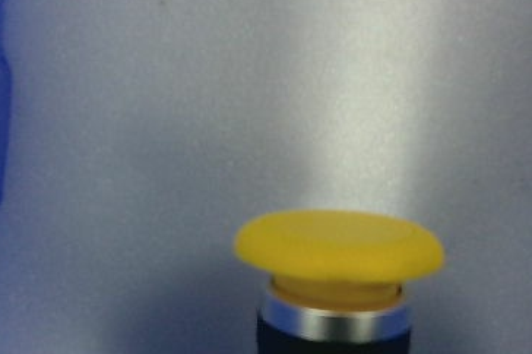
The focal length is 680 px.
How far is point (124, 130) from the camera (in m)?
0.16
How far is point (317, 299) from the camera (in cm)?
13.0
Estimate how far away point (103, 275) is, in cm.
16.5
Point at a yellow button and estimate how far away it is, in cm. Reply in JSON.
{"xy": [329, 258], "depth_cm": 13.2}
